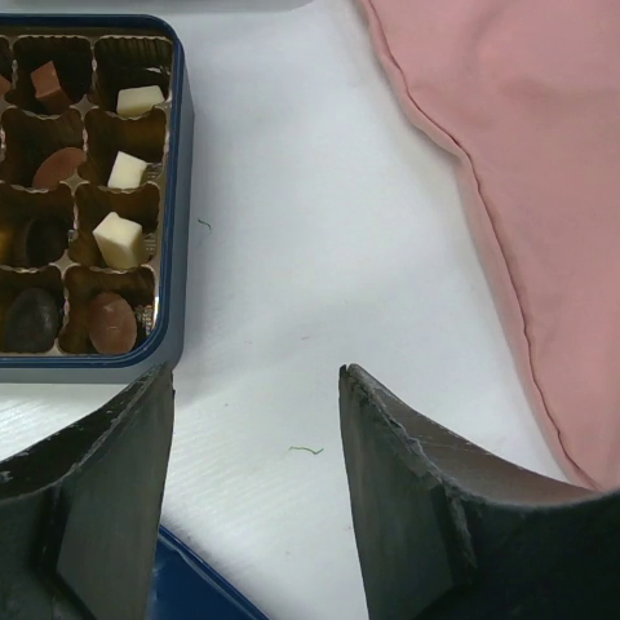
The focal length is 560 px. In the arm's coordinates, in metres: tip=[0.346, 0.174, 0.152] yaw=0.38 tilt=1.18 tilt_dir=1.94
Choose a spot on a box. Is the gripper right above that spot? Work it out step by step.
Box: pixel (175, 195)
Going straight down, the gripper lands at: (248, 425)
Error right in the picture ~ -0.037 m
Error up in the picture ~ 0.102 m
Picture right, in the arm's axes = (cos(yaw), sin(yaw)) = (cos(0.38), sin(0.38)) = (0.929, 0.371)
Picture up, in the arm's axes = (-sin(yaw), cos(yaw)) = (-0.371, 0.929)
Move = error right * picture right + error up * picture up = -0.037 * (0.929, 0.371) + 0.102 * (-0.371, 0.929) = (-0.072, 0.081) m
New position = tip + move = (0.346, 0.174) + (-0.072, 0.081) = (0.274, 0.255) m
Length of the move = sqrt((-0.072)**2 + 0.081**2) = 0.108 m
Lined up (within 0.02 m)? 0.108 >= 0.02, so no
